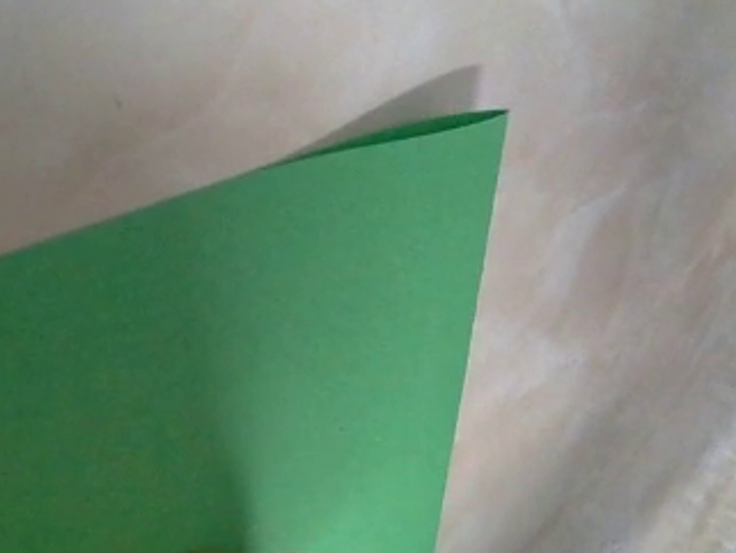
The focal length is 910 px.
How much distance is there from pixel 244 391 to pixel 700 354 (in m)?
0.151

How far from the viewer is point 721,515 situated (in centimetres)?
29.7

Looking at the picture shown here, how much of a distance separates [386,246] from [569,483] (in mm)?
94

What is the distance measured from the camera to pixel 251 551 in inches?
3.69

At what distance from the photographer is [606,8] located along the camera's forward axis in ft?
0.378

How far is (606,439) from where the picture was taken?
0.178 meters

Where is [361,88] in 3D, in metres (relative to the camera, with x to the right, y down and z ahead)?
(-0.001, -0.017, 0.083)

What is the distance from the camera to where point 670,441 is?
0.216m

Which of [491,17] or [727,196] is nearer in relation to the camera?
[491,17]

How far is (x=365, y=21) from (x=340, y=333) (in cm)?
3.1

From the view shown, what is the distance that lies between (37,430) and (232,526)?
0.030 m

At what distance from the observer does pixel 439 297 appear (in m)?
0.104

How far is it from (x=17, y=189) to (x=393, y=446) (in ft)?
0.207

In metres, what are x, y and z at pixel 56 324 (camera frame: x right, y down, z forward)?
(-0.022, 0.003, 0.063)

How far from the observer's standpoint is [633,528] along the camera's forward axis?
0.220 metres

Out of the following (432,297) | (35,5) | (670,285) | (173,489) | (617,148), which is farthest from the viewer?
(670,285)

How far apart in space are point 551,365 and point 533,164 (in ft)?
0.131

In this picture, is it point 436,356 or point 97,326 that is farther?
point 436,356

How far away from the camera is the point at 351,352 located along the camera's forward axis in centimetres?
9.4

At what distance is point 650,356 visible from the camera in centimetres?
18.0

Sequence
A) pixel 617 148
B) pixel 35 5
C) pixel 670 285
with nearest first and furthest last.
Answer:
pixel 35 5, pixel 617 148, pixel 670 285

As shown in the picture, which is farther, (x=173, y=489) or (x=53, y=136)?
(x=173, y=489)

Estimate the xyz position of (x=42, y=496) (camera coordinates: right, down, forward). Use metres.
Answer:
(-0.025, 0.017, 0.068)
